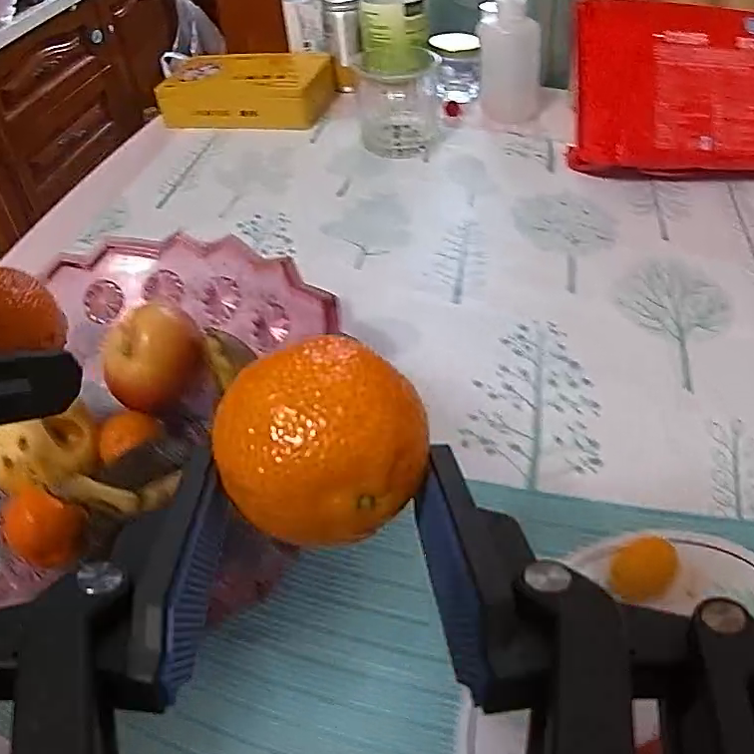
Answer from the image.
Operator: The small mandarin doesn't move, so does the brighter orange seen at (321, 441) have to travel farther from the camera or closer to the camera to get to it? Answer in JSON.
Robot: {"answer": "farther"}
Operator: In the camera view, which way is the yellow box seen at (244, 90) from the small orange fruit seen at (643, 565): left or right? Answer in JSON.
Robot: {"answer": "left"}
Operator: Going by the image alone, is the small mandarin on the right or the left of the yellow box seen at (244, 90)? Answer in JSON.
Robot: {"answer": "left"}
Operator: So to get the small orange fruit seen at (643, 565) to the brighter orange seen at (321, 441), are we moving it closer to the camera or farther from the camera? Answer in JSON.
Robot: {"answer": "closer"}
